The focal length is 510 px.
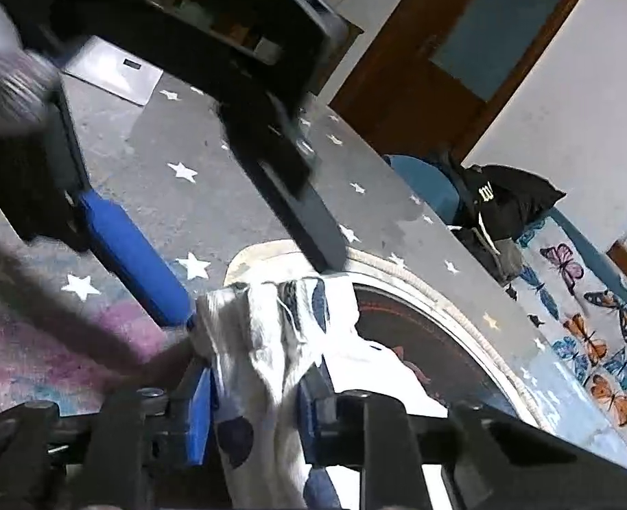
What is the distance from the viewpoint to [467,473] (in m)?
0.07

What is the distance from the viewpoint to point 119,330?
0.19 meters

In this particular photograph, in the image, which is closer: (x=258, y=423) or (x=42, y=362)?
(x=258, y=423)

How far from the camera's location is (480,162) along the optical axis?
2299 mm

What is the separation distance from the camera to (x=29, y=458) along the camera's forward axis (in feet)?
0.21

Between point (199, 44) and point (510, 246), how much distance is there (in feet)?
5.60

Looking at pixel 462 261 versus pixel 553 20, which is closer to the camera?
pixel 462 261

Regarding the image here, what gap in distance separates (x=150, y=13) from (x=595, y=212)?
2.28 metres

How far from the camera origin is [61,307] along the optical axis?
18.2 centimetres

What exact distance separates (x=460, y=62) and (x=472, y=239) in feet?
4.62

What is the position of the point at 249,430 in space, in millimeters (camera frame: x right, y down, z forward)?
(-17, 48, 134)

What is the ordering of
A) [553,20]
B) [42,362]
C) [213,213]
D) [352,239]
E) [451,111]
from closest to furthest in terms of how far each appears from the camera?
1. [42,362]
2. [213,213]
3. [352,239]
4. [553,20]
5. [451,111]

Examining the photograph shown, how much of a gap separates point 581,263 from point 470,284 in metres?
1.54

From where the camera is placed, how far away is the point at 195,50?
11.5 centimetres

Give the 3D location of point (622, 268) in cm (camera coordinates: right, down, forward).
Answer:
(139.6, 6.5, 199.8)

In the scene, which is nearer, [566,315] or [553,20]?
[566,315]

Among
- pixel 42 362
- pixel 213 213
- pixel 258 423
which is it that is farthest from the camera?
pixel 213 213

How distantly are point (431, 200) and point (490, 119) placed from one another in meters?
0.97

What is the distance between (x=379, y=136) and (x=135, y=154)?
8.572 feet

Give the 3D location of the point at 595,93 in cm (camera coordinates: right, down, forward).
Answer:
(127.3, -70.0, 194.6)

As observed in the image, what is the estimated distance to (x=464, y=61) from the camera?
2.58m

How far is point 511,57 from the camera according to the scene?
7.797ft

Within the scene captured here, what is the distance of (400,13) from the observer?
2.58 meters
